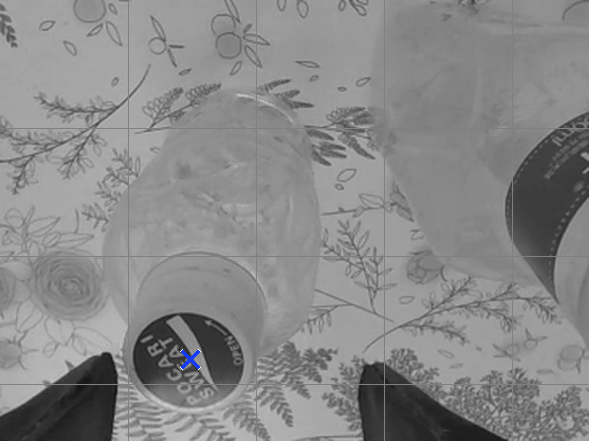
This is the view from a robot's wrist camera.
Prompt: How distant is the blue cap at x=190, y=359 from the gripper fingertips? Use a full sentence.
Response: Distance from the claw tips to the blue cap at x=190, y=359 is estimated at 0.7 inches.

